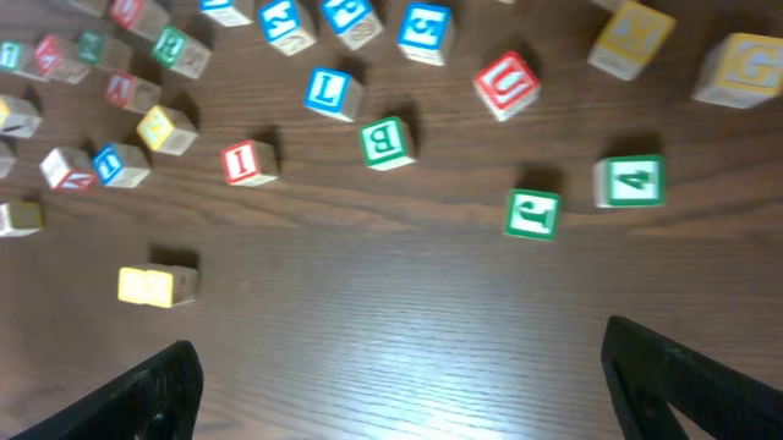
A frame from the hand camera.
If I push the yellow-topped cube at (x=634, y=34) from its right side, will it move away from the centre or toward the centre of the photo?
Answer: toward the centre
If you rotated the image a half turn, which side of the white blue-L cube at (x=120, y=165) would the green-lettered cube at (x=534, y=205) be on, left or right?
Answer: left
If you subtract the horizontal image position of the white blue-L cube at (x=120, y=165) from that of the green-lettered cube at (x=534, y=205), measured from the left edge, is the result positive?
Answer: yes
If you kept only the pixel columns with index above width / 2, would the yellow-topped cube at (x=634, y=34) still be visible?
Answer: yes
Suppose the white blue-L cube at (x=120, y=165) and the yellow-topped cube at (x=634, y=34) traded spots. Would the white blue-L cube at (x=120, y=165) then be farther from the camera than the yellow-topped cube at (x=634, y=34)?
Answer: no
